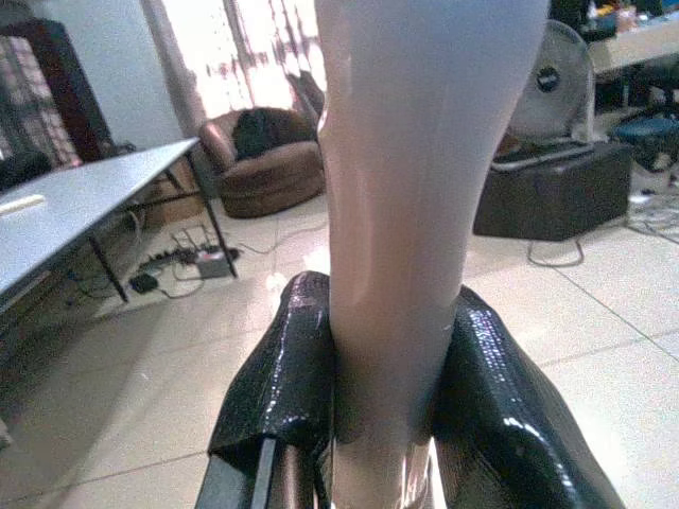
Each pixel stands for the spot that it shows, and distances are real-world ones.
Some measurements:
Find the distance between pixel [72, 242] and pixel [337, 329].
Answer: 36.6 inches
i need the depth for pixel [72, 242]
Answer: 32.7 inches
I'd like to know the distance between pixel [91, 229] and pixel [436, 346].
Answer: 39.0 inches
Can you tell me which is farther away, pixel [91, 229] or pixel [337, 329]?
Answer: pixel [91, 229]
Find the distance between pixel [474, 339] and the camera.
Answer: 2.8 inches
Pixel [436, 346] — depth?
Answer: 2.6 inches
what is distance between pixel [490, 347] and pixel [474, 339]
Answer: 0.1 inches
